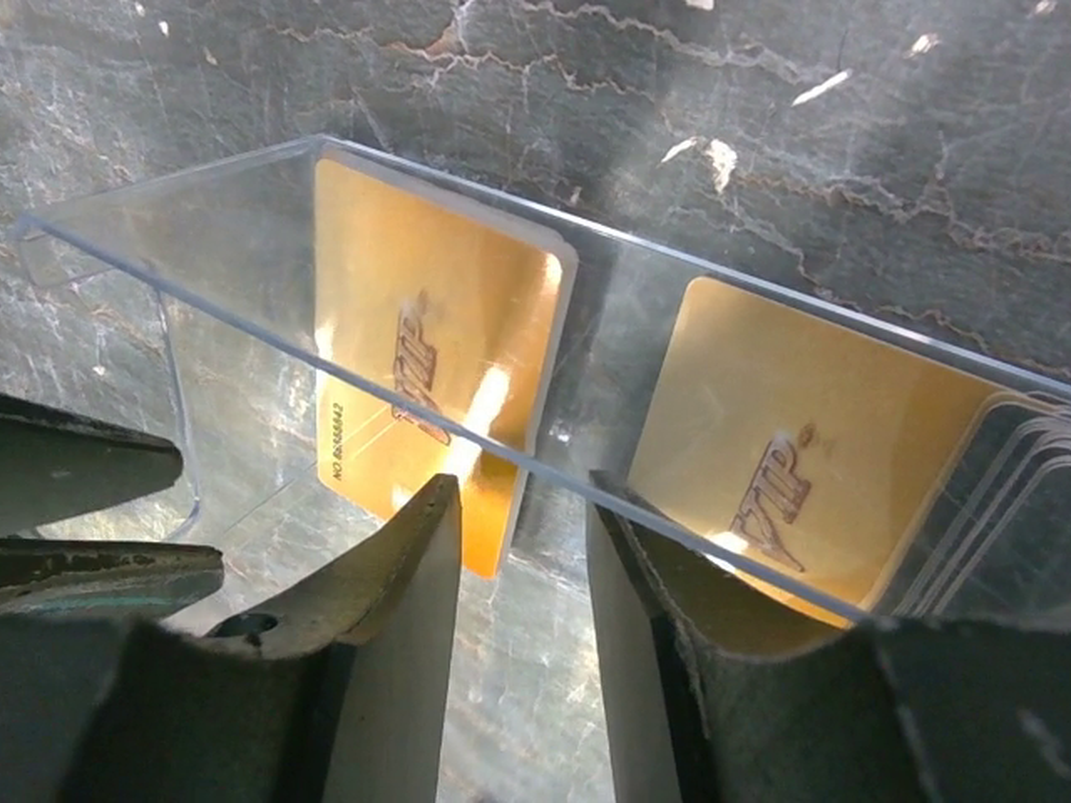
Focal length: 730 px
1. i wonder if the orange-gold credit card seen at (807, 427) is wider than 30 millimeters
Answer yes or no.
yes
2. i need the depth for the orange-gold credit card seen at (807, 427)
approx. 0.124 meters
